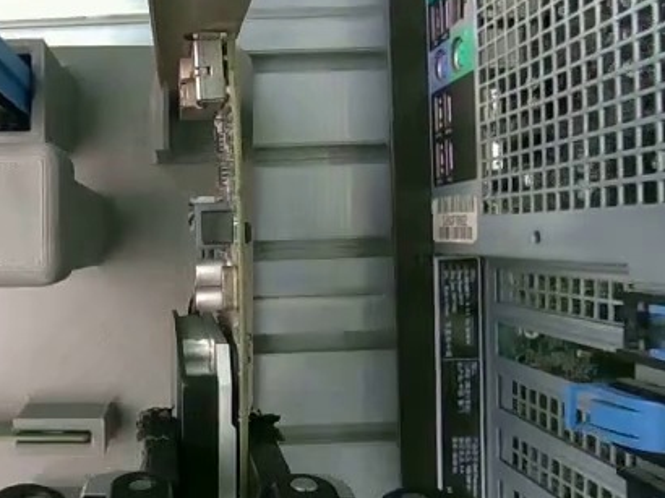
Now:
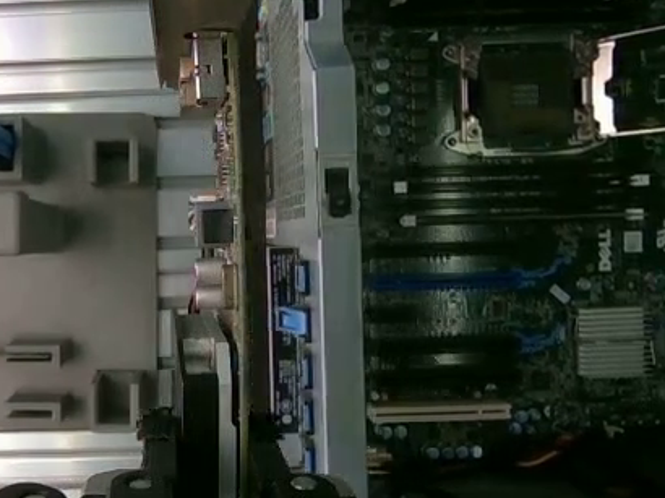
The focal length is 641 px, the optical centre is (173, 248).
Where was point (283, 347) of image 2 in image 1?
[458, 416]
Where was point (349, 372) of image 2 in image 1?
out of view
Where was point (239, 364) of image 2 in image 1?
on the gripper
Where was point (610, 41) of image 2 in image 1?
out of view
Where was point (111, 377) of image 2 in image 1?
hidden
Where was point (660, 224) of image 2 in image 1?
out of view
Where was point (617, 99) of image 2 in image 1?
out of view
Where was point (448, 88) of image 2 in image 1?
out of view
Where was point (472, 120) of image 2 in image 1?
out of view
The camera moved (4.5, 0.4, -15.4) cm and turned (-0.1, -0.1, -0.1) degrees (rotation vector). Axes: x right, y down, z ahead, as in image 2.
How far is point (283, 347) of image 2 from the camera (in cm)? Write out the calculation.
Same point in image 1: (458, 416)
Lens distortion: small
With the camera's turn undone = (458, 416) rotated by (0.1, 0.1, 0.1) degrees = (459, 415)
Parallax in x = 459 - 283 = 176 px
Pixels from centre = 459 - 173 = 286 px
Depth = (focal length · move right - pixels from centre · move ahead) / parallax = (641 · 4.5 - 286 · (-15.4)) / 176 = (2884.5 - (-4404.4)) / 176 = 7288.9 / 176 = 41.4 cm
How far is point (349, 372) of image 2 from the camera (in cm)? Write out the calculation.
Same point in image 1: out of view, so can't triangulate
Depth by eye ≈ 25.6 cm
